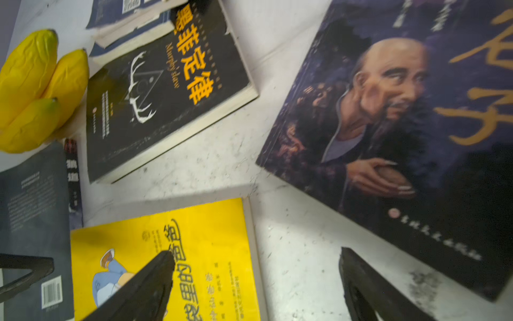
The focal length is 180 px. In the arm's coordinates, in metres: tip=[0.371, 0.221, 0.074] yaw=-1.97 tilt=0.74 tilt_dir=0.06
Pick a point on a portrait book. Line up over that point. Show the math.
Portrait book: at (402, 125)
Going straight down, the gripper lands at: (278, 234)
Error right in the picture ≈ 0.086 m
Error up in the picture ≈ 0.070 m
Picture right, in the arm's axes = (cos(yaw), sin(yaw)) = (cos(-1.97), sin(-1.97)) = (-0.389, -0.921)
Picture up, in the arm's axes = (-sin(yaw), cos(yaw)) = (0.921, -0.389)
Move = error right × picture right + error up × picture up = 0.086 × (-0.389, -0.921) + 0.070 × (0.921, -0.389) = (0.031, -0.106) m
Goal = tip + move = (0.371, 0.221) + (0.031, -0.106) = (0.402, 0.115) m
Distance to move = √(0.031² + (-0.106)²) = 0.110 m
Already lined up (within 0.02 m)? 0.110 ≥ 0.02, so no
